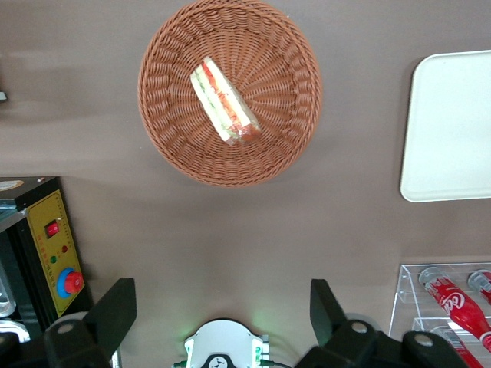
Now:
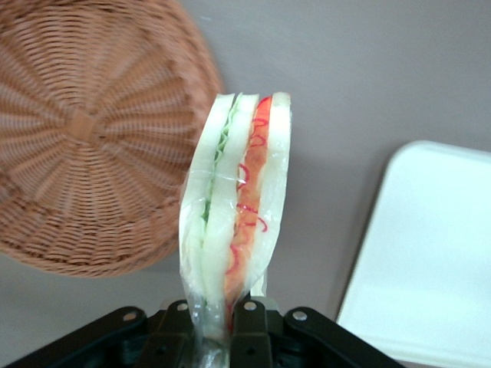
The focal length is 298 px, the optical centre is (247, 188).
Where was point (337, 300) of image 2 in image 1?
[398, 171]
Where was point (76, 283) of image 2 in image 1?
[233, 201]
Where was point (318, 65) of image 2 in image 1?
[358, 25]
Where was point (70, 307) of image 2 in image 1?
[231, 218]
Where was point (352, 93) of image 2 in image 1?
[381, 37]
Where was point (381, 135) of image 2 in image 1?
[404, 57]
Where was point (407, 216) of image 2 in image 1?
[431, 104]
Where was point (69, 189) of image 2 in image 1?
hidden
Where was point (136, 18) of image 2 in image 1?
[252, 28]
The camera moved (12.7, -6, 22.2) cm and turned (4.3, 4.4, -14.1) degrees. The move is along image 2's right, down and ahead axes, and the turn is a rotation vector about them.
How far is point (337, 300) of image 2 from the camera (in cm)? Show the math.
Same point in image 1: (398, 171)
Lens distortion: small
Without the rotation = (398, 171) rotated by (-4.3, -4.4, 14.1) degrees = (368, 227)
Shift in y = 227 - 300 = -73 px
Pixels from centre = 227 - 188 = 39 px
Depth = (focal length * move down - pixels from centre * move ahead) / shift = (298 * (-6) - 39 * 22.2) / (-73) = (-1788 - 865.8) / (-73) = -2653.8 / (-73) = 36.4 cm
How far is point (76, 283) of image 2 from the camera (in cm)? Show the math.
Same point in image 1: (233, 201)
Lens distortion: small
Without the rotation = (233, 201) rotated by (-4.3, -4.4, 14.1) degrees = (204, 217)
Shift in x = 204 - 76 = 128 px
Pixels from centre = 204 - 247 = -43 px
Depth = (focal length * move right - pixels from centre * move ahead) / shift = (298 * 12.7 - (-43) * 22.2) / 128 = (3784.6 - (-954.6)) / 128 = 4739.2 / 128 = 37.0 cm
